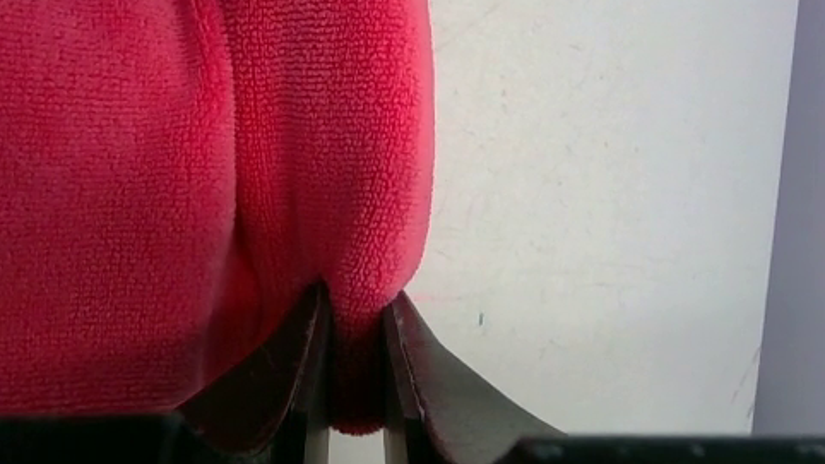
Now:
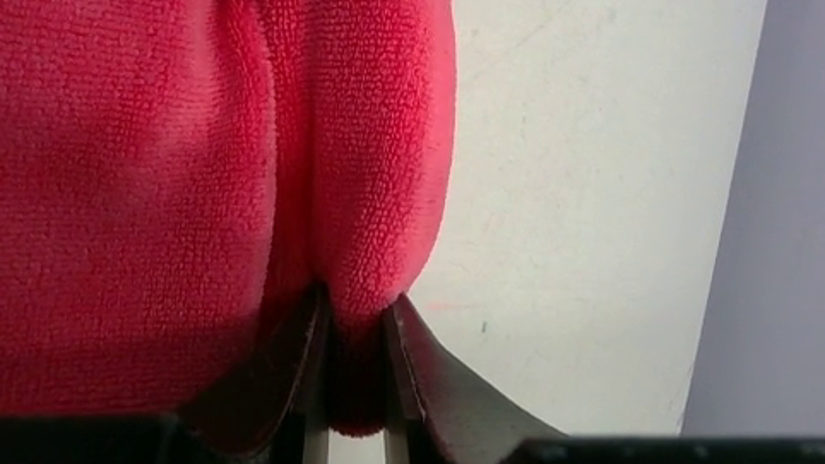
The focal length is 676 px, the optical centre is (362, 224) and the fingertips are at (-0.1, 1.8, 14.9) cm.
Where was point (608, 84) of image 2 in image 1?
[607, 50]
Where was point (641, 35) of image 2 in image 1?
out of view
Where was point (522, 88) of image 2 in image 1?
[498, 59]
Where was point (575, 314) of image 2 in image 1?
[596, 301]
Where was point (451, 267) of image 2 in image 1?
[432, 256]
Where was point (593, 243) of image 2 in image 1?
[609, 223]
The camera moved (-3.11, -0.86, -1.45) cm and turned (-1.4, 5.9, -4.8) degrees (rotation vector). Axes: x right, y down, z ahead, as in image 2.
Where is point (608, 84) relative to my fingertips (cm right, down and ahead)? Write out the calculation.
In image 1: (607, 50)
Lens distortion: small
Corrected for the turn = (607, 50) rotated by (1.4, -5.9, 4.8) degrees = (546, 56)
Parallax in x = 546 − 608 = -62 px
Pixels from centre = 546 − 362 = 184 px
Depth = (focal length × move right − pixels from centre × move ahead) ÷ parallax = (676 × (-3.11) − 184 × (-1.45)) ÷ (-62) = (-2102.36 − (-266.8)) ÷ (-62) = -1835.56 ÷ (-62) = 29.6 cm
Right of the camera = (x − centre x) × depth ÷ focal length = (608 − 362) × 29.6 ÷ 676 = 10.8 cm
Down from the camera = (y − centre y) × depth ÷ focal length = (84 − 224) × 29.6 ÷ 676 = -6.1 cm
Offset = (right, down, depth) − fingertips = (10.8, -6.1, 29.6) − (-0.1, 1.8, 14.9) = (10.9, -7.9, 14.7) cm
Between the fingers? no
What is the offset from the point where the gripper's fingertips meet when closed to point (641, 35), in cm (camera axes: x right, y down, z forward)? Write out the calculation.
In image 1: out of view, so can't triangulate
Estimated depth ≈ 31.4 cm
Right of the camera = (x − centre x) × depth ÷ focal length = (641 − 362) × 31.4 ÷ 676 = 13.0 cm
Down from the camera = (y − centre y) × depth ÷ focal length = (35 − 224) × 31.4 ÷ 676 = -8.8 cm
Offset = (right, down, depth) − fingertips = (13.0, -8.8, 31.4) − (-0.1, 1.8, 14.9) = (13.1, -10.6, 16.5) cm
Between the fingers? no
